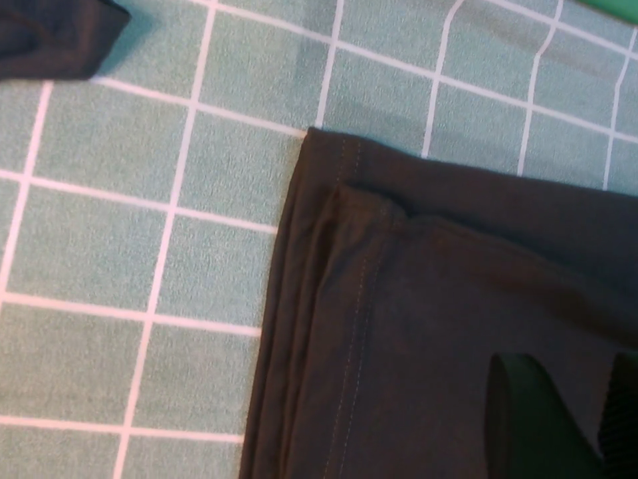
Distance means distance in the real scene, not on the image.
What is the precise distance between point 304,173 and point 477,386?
11.8 cm

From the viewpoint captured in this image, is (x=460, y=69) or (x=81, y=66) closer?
(x=81, y=66)

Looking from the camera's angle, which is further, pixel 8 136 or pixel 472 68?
pixel 472 68

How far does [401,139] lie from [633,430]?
0.551ft

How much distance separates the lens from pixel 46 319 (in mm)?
205

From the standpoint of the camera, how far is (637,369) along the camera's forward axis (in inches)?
4.11

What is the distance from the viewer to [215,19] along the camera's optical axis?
0.741ft

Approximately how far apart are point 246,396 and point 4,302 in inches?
3.47

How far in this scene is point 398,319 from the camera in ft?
0.803

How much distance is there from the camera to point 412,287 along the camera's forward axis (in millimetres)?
247

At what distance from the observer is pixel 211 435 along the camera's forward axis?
0.726ft

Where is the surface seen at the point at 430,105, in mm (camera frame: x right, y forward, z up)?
(47, 255, 57)

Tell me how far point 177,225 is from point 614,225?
0.203 meters

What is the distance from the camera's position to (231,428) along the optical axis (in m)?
0.224

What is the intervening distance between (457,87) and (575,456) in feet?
0.667

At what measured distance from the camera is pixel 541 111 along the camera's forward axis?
0.274 metres

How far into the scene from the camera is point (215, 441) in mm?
222

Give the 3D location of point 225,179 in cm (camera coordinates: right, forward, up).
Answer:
(-3.5, 22.5, 2.2)

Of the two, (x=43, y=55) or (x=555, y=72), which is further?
(x=555, y=72)

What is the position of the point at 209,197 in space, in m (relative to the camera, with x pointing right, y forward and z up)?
(-0.040, 0.223, 0.016)

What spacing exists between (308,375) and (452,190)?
9.7 centimetres
